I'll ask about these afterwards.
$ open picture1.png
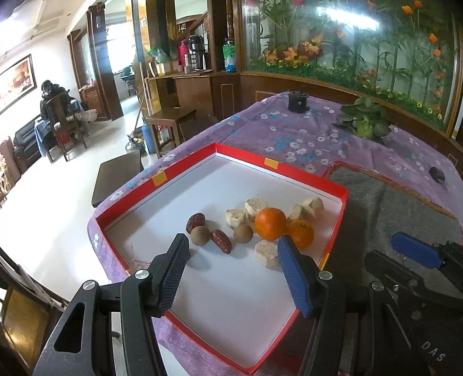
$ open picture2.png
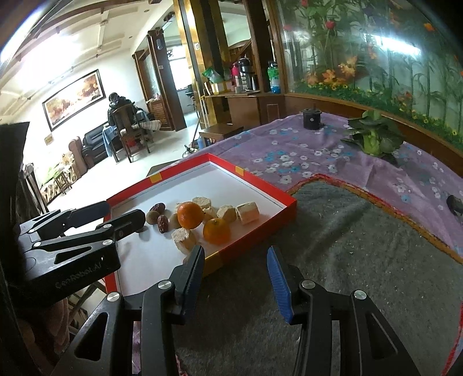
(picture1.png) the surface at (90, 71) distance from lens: 2435 mm.
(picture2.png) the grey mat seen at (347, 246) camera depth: 188 mm.
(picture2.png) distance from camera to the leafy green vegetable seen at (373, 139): 303 mm.
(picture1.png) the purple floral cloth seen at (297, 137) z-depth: 423 mm.
